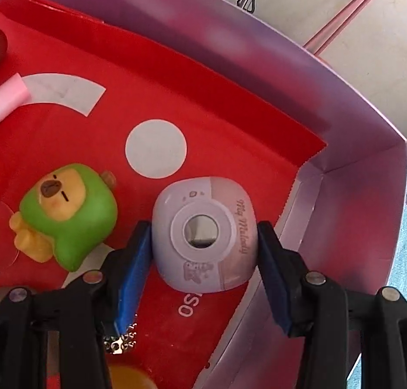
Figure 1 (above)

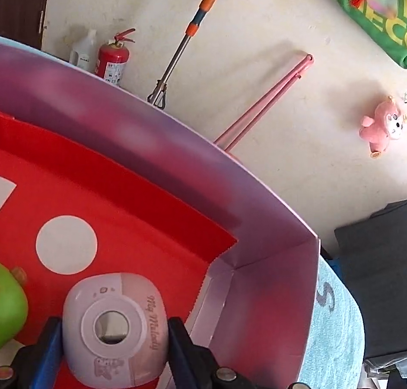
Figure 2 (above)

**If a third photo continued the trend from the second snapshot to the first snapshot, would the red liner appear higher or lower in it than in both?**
higher

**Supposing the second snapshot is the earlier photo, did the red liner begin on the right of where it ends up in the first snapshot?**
no

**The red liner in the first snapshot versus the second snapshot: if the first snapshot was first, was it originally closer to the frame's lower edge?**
no

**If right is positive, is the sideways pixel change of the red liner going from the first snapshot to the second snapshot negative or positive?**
negative

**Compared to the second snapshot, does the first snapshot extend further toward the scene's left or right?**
left

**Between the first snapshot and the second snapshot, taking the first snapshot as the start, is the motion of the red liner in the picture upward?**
no

